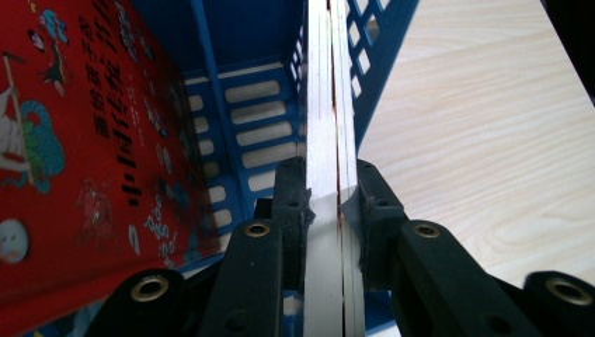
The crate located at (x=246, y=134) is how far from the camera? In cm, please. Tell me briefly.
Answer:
Around 31.1 cm.
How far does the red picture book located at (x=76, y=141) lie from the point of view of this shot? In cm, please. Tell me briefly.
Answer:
It's about 10.4 cm away.
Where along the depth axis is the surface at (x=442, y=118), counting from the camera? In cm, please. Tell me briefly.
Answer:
Depth: 35.2 cm.
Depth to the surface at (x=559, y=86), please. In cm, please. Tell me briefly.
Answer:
The depth is 38.6 cm.
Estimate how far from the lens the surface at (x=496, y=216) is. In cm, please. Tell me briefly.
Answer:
Its depth is about 33.5 cm.
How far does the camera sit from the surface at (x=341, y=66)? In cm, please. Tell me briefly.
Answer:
10.9 cm, roughly.
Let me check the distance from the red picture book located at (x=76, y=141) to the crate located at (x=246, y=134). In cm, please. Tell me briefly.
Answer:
21.0 cm or so.
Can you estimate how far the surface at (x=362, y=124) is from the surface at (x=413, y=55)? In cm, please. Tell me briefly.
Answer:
Roughly 23.0 cm in a straight line.
